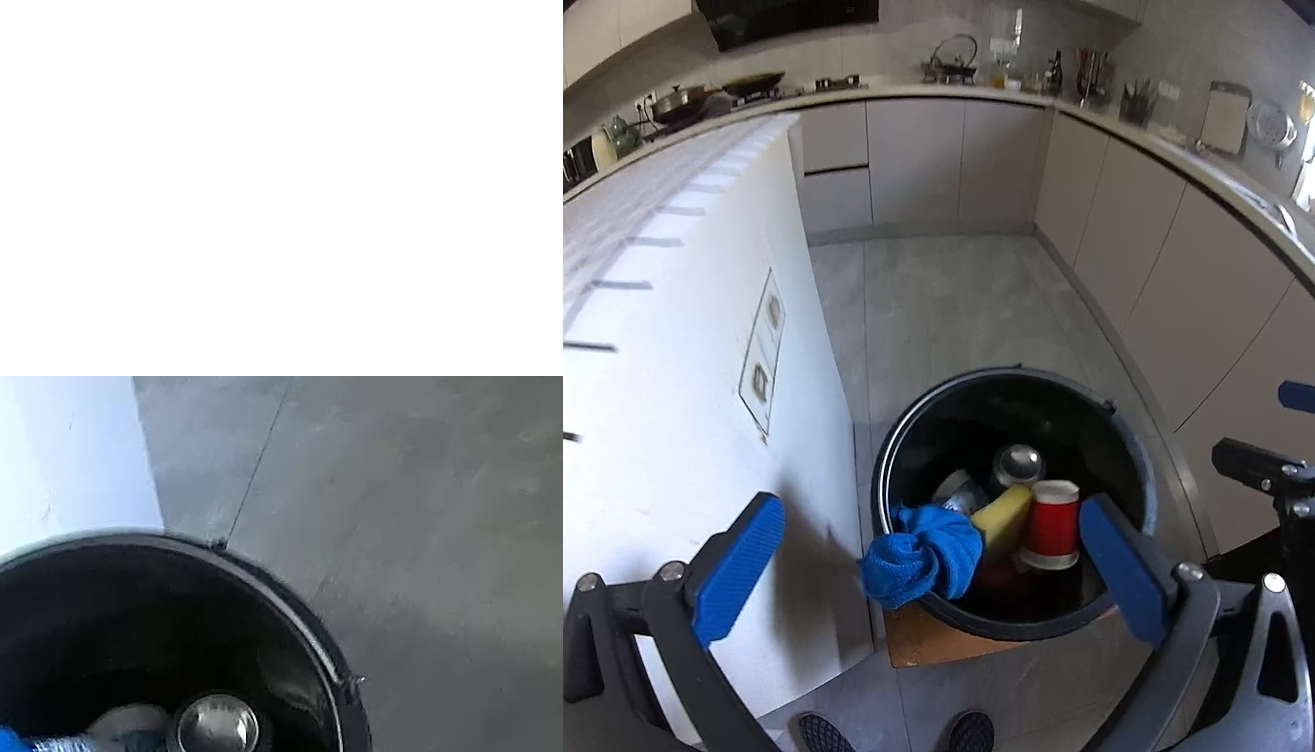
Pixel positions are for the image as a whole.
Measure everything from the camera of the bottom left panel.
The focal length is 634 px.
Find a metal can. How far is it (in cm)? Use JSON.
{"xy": [221, 730], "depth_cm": 34.8}
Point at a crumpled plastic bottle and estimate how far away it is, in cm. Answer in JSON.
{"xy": [90, 749], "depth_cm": 35.5}
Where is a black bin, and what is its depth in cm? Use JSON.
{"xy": [348, 749], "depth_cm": 25.4}
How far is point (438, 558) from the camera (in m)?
1.137
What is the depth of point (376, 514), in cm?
118.6
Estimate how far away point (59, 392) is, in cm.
55.0
